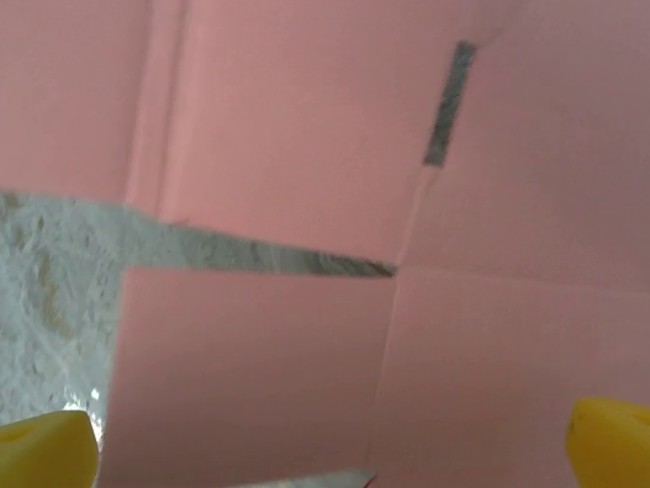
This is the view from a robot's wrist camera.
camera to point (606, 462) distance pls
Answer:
8.3 centimeters.
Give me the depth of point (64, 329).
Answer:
17.5 centimeters.
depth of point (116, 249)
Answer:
17.9 centimeters.
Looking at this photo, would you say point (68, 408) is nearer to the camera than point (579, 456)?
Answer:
No.
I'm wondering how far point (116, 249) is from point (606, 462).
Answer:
16.3 centimeters.
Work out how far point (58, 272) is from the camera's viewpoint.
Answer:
17.8 centimeters.
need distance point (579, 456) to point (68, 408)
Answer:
16.2 centimeters.
